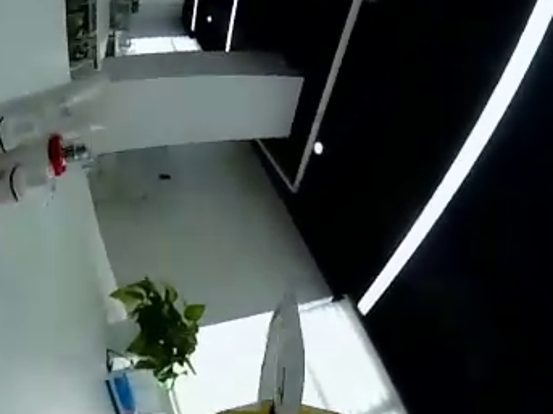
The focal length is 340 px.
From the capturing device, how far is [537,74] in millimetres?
1511

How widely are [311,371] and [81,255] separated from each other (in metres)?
2.196

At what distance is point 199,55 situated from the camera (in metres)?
2.872

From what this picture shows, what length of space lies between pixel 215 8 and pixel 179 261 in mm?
4702

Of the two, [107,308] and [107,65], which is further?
[107,65]

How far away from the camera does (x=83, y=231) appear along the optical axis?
97.9cm

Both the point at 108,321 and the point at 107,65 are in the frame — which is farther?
the point at 107,65

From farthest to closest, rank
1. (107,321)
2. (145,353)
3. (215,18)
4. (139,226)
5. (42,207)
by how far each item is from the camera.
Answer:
(215,18), (139,226), (107,321), (145,353), (42,207)

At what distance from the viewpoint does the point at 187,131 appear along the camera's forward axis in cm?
290.3

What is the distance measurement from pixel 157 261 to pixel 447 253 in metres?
2.371

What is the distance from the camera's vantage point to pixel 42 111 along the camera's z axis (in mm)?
251

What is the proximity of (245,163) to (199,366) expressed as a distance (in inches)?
92.92

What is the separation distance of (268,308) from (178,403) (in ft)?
3.613

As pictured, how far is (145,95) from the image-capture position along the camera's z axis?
8.265ft

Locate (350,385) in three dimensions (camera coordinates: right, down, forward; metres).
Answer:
(0.618, 1.458, 2.484)

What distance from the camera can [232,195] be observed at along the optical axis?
3543 millimetres

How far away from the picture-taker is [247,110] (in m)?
2.979

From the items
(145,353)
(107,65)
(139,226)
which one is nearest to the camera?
(145,353)

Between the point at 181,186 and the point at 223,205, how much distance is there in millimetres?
493

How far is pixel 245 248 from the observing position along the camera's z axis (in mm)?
3135

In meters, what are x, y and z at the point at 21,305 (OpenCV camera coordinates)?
(-0.361, 0.126, 0.367)

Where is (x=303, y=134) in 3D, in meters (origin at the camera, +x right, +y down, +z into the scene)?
(0.279, -0.748, 3.450)

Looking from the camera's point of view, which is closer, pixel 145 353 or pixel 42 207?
pixel 42 207
